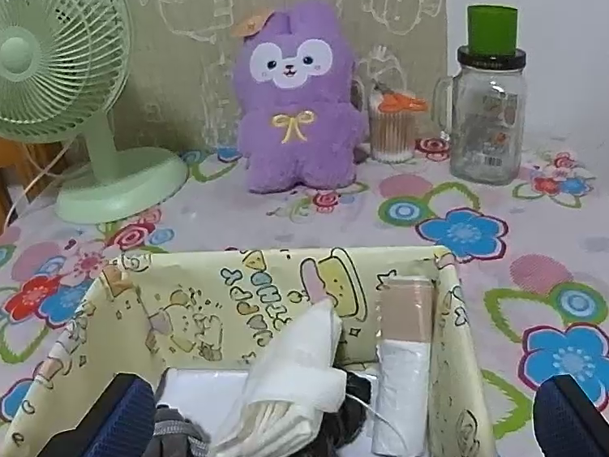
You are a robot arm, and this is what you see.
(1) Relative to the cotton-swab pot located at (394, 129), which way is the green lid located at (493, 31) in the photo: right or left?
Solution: right
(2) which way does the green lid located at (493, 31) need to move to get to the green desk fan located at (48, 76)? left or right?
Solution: left
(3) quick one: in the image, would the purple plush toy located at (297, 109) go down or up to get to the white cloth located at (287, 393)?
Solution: down
